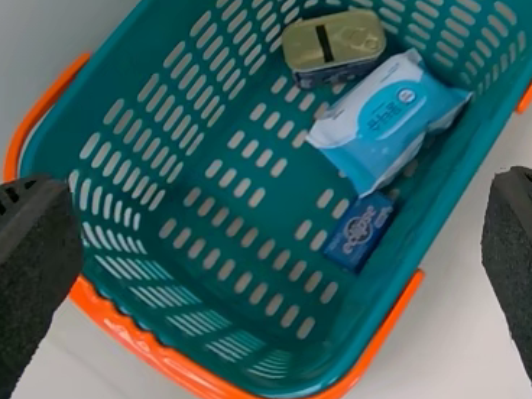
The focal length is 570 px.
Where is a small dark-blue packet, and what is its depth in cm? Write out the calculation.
Position in the image: (360, 232)
Endpoints: (338, 263), (383, 195)
Apparent span = sqrt((383 - 338)^2 + (263 - 195)^2) = 82 px
True span ≈ 7.5 cm
Depth = focal length * true span / apparent span = 570 * 7.5 / 82 = 52.1 cm
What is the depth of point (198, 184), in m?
0.561
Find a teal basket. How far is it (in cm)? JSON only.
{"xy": [130, 29], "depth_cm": 40.1}
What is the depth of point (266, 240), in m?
0.539
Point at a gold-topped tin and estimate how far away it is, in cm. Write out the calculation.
Position in the image: (334, 41)
Endpoints: (284, 58), (385, 37)
Apparent span = sqrt((385 - 284)^2 + (58 - 37)^2) = 103 px
True span ≈ 10.2 cm
Depth = focal length * true span / apparent span = 570 * 10.2 / 103 = 56.4 cm
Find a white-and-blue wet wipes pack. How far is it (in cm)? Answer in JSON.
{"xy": [389, 119], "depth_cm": 53.0}
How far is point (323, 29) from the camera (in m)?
0.569
